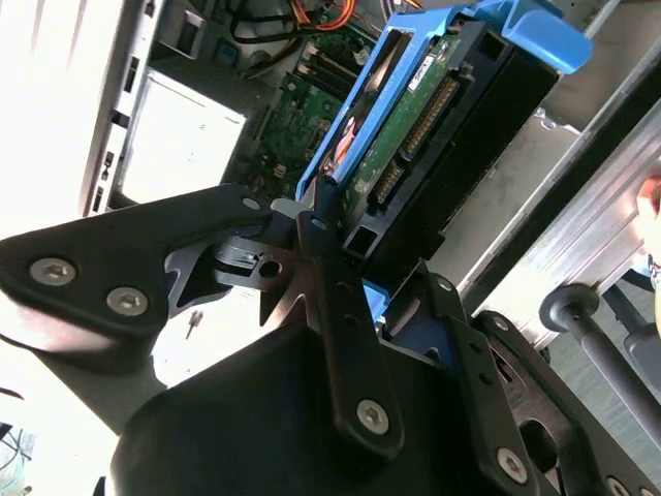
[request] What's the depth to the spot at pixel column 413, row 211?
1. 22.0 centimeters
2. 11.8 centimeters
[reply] 2
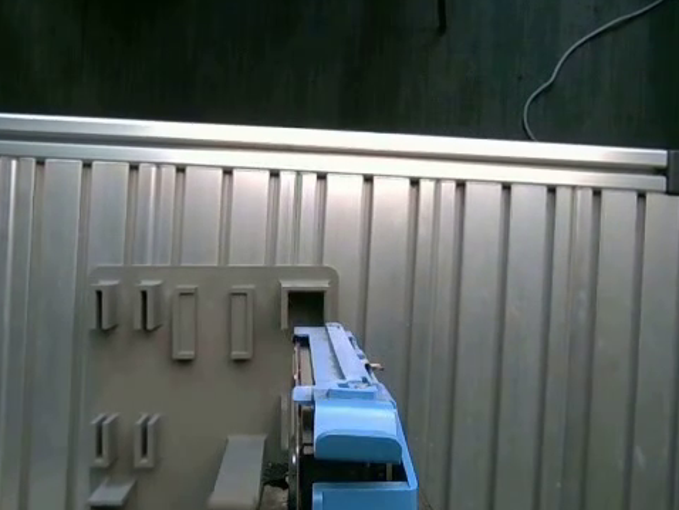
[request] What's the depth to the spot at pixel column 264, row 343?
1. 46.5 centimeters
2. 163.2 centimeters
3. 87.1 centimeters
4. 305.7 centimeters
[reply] 1
